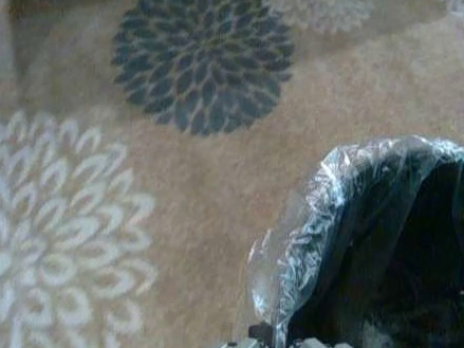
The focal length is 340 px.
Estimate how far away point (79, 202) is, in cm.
53.9
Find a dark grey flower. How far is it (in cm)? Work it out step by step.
Location: (202, 52)
Endpoints: (120, 26), (282, 82)
Size in pixels = sqrt((282 - 120)**2 + (82 - 26)**2) = 171 px
Physical size ~ 34.4 cm
Depth = focal length * physical size / size in pixels = 340 * 34.4 / 171 = 68.4 cm
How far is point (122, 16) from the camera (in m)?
0.714
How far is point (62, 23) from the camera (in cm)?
68.7
